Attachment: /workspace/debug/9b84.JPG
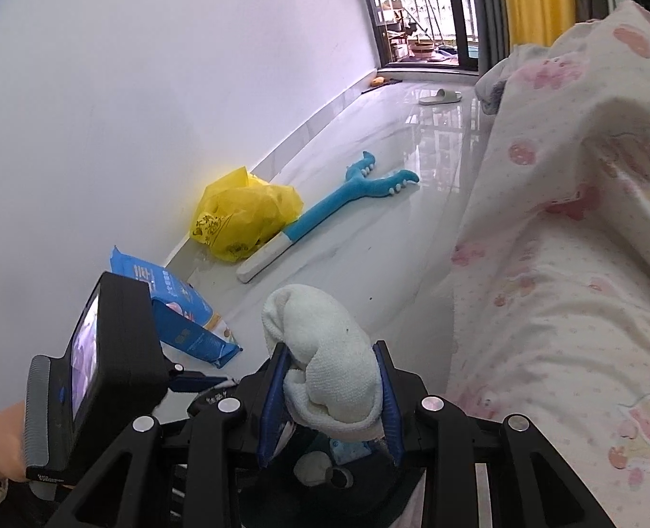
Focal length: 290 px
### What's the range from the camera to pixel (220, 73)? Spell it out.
Eighty-two centimetres.

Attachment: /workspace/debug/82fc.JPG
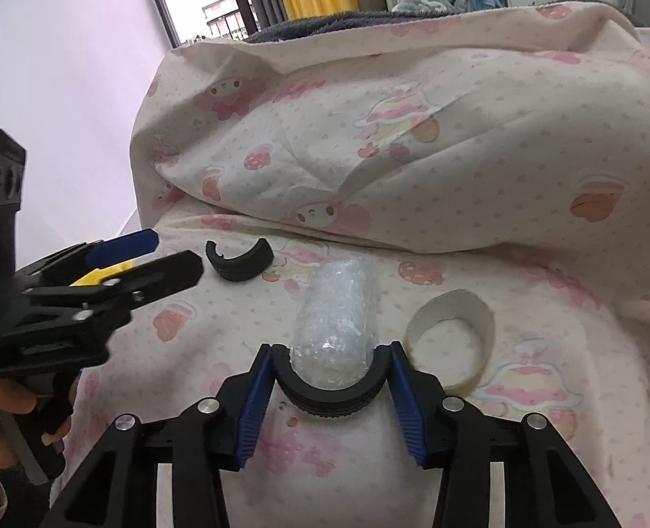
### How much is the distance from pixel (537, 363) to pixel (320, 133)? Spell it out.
Eighteen centimetres.

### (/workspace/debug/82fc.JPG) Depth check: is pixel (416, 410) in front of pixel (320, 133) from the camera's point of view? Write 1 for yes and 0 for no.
1

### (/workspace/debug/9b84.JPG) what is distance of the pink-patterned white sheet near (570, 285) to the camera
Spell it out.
Fourteen centimetres.

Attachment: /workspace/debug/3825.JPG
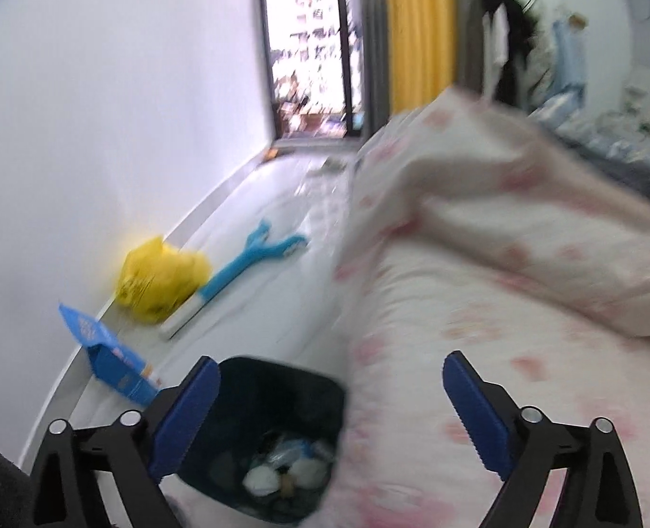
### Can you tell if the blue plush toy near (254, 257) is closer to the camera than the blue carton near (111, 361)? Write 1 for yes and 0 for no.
0

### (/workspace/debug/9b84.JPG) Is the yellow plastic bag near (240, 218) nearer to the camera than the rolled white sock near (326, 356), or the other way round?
The rolled white sock.

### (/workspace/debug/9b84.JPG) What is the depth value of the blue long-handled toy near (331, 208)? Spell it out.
Ninety centimetres.

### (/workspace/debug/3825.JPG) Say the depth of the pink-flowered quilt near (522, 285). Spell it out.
Twenty-six centimetres.

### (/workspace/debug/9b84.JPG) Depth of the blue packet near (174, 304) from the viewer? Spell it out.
Fifty-three centimetres.

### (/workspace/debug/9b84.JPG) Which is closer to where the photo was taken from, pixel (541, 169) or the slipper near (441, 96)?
Pixel (541, 169).

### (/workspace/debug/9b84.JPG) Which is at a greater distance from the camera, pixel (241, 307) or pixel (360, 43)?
Pixel (360, 43).

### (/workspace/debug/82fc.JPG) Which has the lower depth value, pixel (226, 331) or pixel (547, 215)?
Pixel (547, 215).

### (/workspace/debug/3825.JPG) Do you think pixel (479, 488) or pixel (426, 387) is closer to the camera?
Pixel (479, 488).

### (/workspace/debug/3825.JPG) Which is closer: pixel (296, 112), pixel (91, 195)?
Pixel (91, 195).

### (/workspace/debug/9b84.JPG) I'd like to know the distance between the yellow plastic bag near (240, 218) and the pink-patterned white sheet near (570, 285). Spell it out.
Seventy-eight centimetres.

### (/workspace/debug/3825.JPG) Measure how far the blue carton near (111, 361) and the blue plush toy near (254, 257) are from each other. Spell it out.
Sixty-six centimetres.

